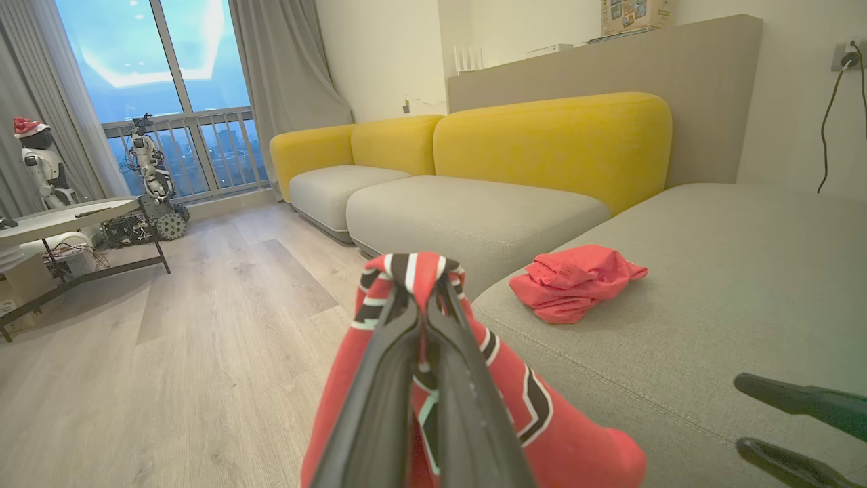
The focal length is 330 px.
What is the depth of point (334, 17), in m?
3.249
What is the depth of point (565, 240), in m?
0.980
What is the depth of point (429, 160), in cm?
207.8
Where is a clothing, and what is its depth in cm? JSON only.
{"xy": [576, 276], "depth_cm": 49.1}
